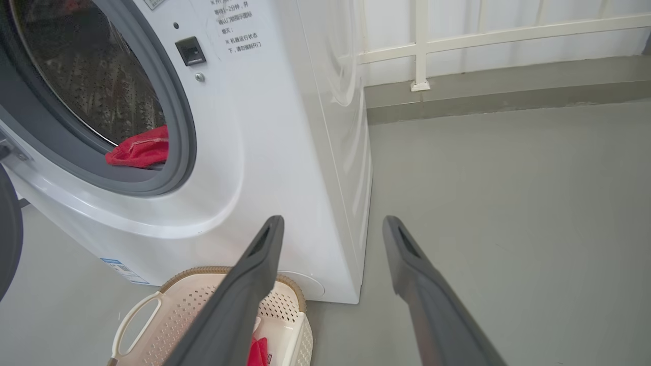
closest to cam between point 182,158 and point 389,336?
point 182,158

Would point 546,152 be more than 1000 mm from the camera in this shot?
No

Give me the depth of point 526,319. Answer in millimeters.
390

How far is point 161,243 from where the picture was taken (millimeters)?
439

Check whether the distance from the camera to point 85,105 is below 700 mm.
Yes

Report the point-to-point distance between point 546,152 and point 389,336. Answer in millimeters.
654

